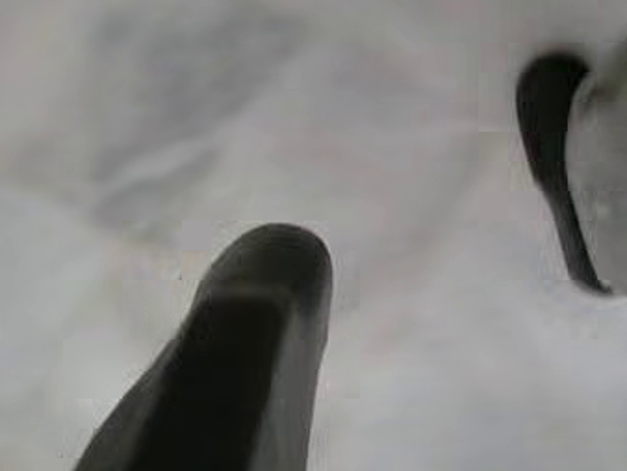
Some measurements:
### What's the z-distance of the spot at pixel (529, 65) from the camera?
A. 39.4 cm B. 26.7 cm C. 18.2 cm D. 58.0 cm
D. 58.0 cm

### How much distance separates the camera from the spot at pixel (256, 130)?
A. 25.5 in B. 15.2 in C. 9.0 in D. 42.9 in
A. 25.5 in

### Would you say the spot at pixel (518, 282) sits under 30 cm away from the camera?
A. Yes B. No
B. No

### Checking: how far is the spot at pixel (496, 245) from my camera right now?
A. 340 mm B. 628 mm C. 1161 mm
B. 628 mm

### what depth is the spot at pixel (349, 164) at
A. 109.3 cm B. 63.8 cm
B. 63.8 cm

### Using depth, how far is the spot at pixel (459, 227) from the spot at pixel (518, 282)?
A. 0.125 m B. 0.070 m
B. 0.070 m

